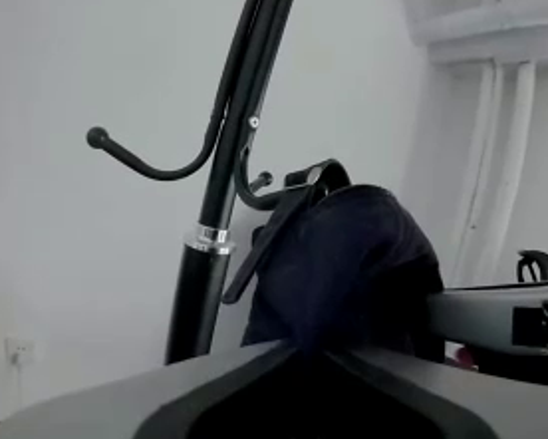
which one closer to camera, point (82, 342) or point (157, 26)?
point (157, 26)
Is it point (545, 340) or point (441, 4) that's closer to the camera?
point (545, 340)
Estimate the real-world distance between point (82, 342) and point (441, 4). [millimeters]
2246 millimetres
